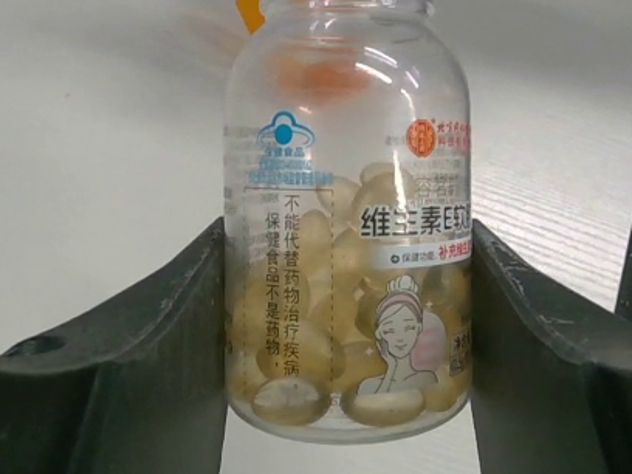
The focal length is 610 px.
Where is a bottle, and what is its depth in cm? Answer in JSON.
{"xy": [349, 133], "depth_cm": 10.8}
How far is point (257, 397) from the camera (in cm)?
10.9
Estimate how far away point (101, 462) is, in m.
0.070
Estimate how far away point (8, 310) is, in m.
0.335
